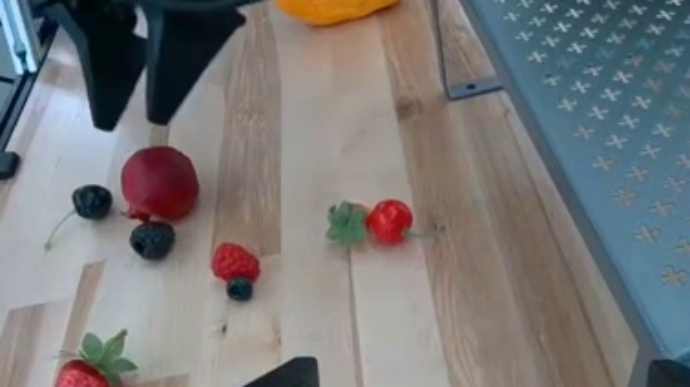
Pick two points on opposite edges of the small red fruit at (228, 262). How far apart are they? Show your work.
Real span ≈ 2.6 cm
Endpoints: (212, 262), (258, 262)
Span in the image = 258 - 212 = 46 px
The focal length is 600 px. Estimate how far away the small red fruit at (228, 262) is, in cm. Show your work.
Depth = focal length * real span / span in the image = 600 * 2.6 / 46 = 33.9 cm
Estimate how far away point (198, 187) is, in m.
0.403
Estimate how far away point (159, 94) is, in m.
0.335
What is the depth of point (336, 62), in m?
0.486
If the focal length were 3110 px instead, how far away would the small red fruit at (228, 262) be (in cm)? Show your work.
Depth = focal length * real span / span in the image = 3110 * 2.6 / 46 = 175.8 cm
